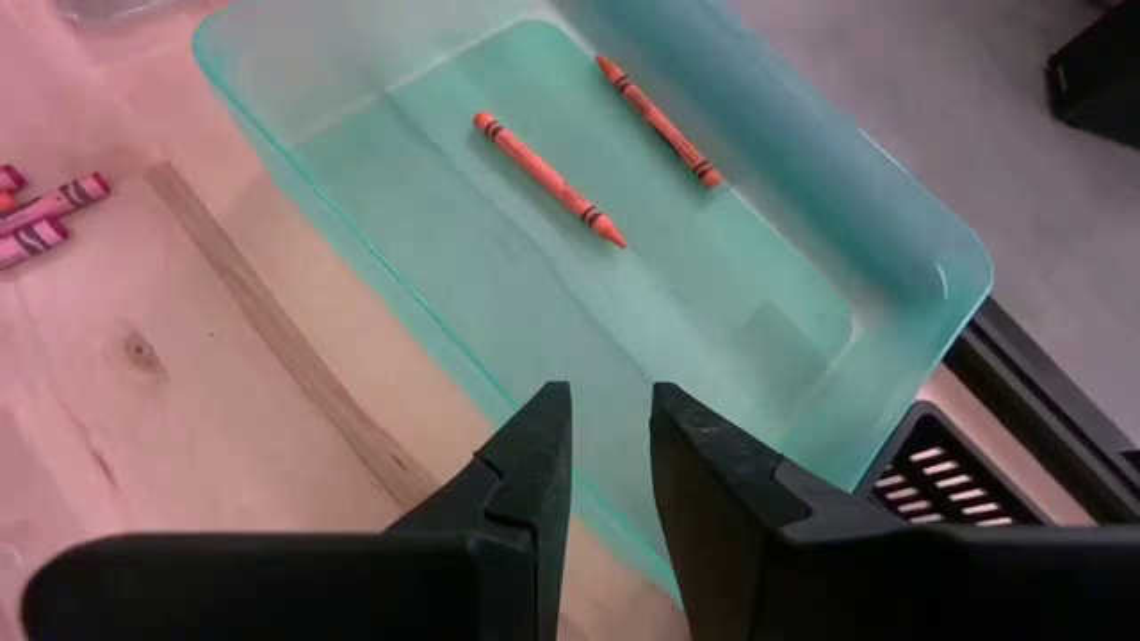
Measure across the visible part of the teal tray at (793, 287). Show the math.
Physical size ~ 19.3 cm
Opposite edges: (428, 350), (755, 41)
Apparent size = sqrt((755 - 428)**2 + (350 - 41)**2) = 450 px
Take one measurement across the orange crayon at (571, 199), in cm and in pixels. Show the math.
Physical size ~ 9.2 cm
Opposite edges: (475, 115), (626, 246)
Apparent size = sqrt((626 - 475)**2 + (246 - 115)**2) = 200 px
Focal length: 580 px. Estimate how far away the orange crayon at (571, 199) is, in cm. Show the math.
Depth = focal length * physical size / apparent size = 580 * 9.2 / 200 = 26.7 cm
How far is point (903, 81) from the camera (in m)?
1.680
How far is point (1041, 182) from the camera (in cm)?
165.5
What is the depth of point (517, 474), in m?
0.070
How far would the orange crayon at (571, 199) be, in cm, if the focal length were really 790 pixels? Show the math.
Depth = focal length * physical size / apparent size = 790 * 9.2 / 200 = 36.3 cm
